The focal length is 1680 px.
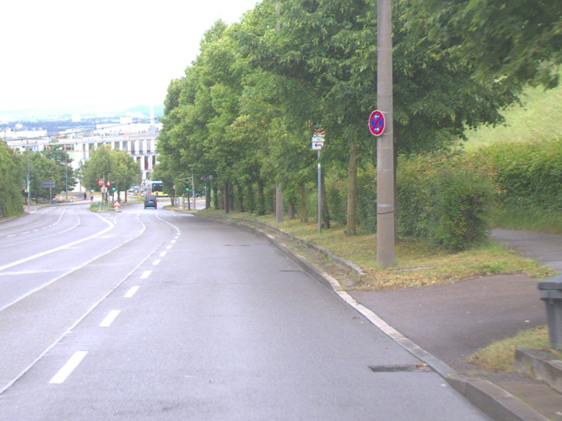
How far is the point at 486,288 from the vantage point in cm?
2362

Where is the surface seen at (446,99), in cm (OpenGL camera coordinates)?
(309, 207, -3148)

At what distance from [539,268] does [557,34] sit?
11611 mm

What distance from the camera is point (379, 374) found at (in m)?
15.0

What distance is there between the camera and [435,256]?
29.8 m

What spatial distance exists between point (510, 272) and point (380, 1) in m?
8.31

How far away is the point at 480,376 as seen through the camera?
13.7m

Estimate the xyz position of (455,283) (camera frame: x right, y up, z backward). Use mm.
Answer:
(2631, -1096, -25448)

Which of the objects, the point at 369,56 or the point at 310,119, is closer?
the point at 369,56

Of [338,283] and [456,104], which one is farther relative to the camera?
[456,104]

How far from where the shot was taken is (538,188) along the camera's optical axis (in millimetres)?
41450

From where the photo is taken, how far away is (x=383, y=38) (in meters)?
31.0

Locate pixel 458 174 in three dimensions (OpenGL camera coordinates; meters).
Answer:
(3.06, 0.61, -28.95)

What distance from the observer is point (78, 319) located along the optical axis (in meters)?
21.0

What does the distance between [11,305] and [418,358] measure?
9.11 meters

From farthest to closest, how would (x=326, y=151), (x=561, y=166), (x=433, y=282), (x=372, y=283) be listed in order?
(x=326, y=151) → (x=561, y=166) → (x=372, y=283) → (x=433, y=282)

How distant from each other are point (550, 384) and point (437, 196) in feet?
60.5

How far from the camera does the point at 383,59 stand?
30743mm

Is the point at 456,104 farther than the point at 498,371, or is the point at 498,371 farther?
the point at 456,104

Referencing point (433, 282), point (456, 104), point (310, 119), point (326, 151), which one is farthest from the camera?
point (326, 151)

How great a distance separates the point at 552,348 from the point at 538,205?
87.3ft

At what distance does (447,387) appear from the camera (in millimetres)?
13609

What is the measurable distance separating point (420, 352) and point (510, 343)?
102 centimetres
